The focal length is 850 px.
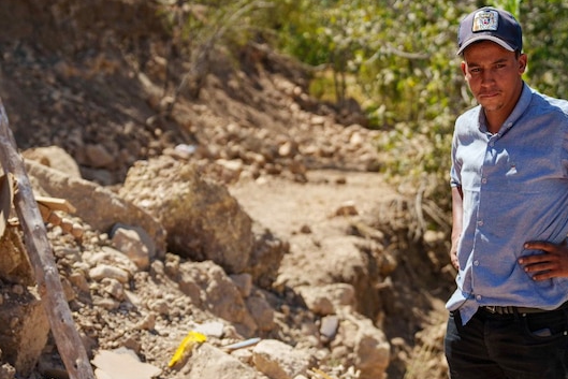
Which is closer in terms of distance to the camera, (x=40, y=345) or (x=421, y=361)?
(x=40, y=345)

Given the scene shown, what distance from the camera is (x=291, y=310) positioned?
610 centimetres

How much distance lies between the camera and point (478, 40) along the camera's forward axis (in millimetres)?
2313

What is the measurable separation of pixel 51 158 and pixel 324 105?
738 cm

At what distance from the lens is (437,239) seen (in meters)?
8.78

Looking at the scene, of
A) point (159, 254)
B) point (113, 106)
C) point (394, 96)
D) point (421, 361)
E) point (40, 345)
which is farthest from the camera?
point (394, 96)

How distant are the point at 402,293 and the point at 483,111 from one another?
19.0 feet

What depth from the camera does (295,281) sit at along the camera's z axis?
6644 mm

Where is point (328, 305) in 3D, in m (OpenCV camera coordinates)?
(0.32, 0.85, 6.19)

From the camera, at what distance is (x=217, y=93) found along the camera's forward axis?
1131 cm

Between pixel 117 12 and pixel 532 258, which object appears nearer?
pixel 532 258

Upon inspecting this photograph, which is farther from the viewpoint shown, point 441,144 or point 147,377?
point 441,144

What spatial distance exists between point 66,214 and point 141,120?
4.45 m

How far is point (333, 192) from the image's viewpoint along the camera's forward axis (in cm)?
922

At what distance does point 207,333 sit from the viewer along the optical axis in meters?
4.46

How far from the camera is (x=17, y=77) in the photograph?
8.34 metres

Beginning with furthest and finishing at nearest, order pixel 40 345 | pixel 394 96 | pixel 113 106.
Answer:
pixel 394 96 → pixel 113 106 → pixel 40 345

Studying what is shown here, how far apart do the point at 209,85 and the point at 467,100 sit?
4.88 metres

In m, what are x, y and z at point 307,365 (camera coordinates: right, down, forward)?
(0.12, 0.90, 4.33)

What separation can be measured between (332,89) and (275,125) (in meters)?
2.57

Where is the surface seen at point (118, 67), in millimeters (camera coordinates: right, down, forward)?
(-1880, -1393, 9863)

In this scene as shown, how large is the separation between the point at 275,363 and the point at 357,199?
4.84m

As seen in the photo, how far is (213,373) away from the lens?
158 inches
